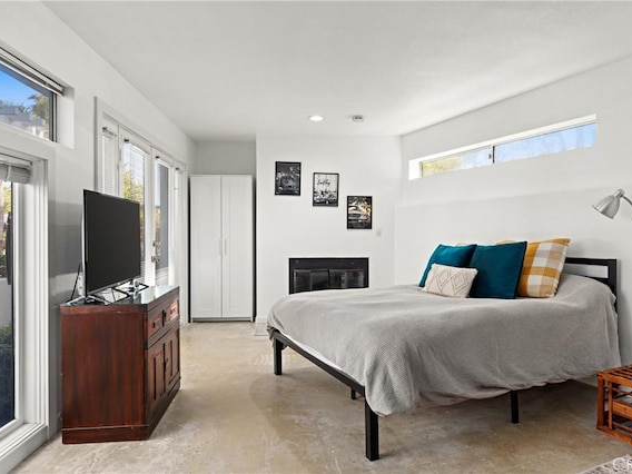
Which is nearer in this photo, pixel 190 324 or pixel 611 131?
pixel 611 131

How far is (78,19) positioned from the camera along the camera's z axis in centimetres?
278

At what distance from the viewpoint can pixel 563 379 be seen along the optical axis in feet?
9.55

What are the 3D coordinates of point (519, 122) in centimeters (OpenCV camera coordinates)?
(192, -108, 428)

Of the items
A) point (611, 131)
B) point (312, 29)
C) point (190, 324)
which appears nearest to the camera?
point (312, 29)

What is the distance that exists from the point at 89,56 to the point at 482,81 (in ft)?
10.0

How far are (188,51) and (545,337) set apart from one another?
3.08m

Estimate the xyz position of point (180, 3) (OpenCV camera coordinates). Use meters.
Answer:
(-0.75, -1.30, 2.58)

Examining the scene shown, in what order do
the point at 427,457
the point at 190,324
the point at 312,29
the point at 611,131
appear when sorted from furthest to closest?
the point at 190,324 > the point at 611,131 > the point at 312,29 > the point at 427,457

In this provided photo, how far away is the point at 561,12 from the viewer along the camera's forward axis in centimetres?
264

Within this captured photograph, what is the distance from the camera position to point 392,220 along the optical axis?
6.21 m

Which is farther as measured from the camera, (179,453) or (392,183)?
(392,183)

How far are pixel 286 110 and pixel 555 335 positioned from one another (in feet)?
11.1

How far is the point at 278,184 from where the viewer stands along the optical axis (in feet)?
20.1

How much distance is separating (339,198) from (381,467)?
422cm

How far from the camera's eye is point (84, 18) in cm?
277

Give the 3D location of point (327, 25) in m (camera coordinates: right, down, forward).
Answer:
(0.07, -1.31, 2.85)

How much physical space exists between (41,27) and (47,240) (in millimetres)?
1197

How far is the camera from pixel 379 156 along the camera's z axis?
6.19 metres

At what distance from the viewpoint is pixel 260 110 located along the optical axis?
4.91 meters

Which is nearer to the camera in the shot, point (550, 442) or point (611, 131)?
point (550, 442)

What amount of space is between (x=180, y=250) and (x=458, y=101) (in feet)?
12.3

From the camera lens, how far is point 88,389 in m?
2.63
